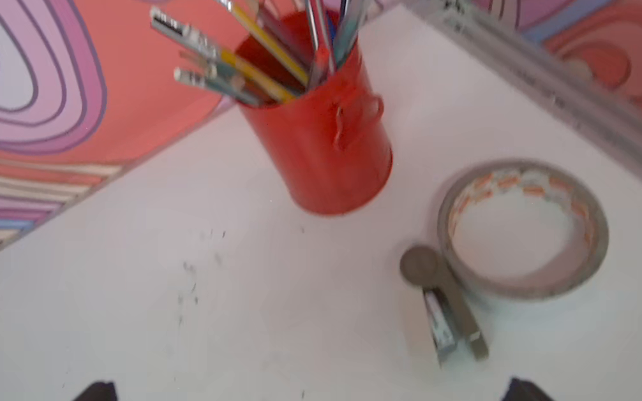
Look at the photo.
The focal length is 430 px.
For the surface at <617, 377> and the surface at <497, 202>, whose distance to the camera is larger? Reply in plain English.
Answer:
That would be the surface at <497, 202>.
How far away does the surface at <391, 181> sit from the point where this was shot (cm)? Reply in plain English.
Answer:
The surface at <391, 181> sits about 33.8 centimetres away.
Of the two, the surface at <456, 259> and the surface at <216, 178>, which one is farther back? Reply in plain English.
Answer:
That would be the surface at <216, 178>.
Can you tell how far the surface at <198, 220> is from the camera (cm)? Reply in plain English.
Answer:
About 38.3 centimetres.
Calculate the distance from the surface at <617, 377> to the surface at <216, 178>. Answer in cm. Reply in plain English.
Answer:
Estimated: 32.3 centimetres.
